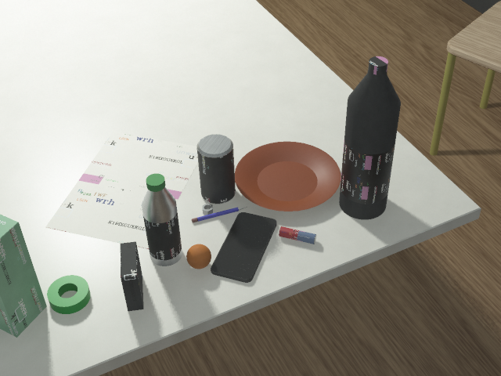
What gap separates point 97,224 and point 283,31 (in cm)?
77.6

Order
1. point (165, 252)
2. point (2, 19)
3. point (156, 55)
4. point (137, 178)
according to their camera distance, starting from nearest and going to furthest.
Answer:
point (165, 252)
point (137, 178)
point (156, 55)
point (2, 19)

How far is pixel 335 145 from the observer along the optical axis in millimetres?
1488

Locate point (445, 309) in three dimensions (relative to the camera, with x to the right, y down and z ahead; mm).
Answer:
(578, 358, 2134)

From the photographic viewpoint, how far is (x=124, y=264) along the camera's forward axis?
114.4 centimetres

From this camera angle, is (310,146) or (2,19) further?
(2,19)

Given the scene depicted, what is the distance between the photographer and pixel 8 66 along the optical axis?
5.712ft

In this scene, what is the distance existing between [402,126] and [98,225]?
5.682ft

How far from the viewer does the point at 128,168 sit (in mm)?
1447

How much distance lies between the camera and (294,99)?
5.292 feet

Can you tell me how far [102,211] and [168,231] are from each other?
0.702 ft

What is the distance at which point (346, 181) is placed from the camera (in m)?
1.29

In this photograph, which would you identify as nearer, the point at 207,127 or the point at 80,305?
the point at 80,305

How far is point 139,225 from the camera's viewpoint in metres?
1.32

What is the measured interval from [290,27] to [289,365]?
1.85 metres

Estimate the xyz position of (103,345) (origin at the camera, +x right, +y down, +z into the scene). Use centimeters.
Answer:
(-23.0, 24.7, 113.0)

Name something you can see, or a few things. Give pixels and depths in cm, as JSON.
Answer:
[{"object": "bottle", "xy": [369, 143], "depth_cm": 120.6}, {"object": "phone", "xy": [243, 247], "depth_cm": 126.9}]

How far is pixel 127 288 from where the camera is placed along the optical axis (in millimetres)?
1142
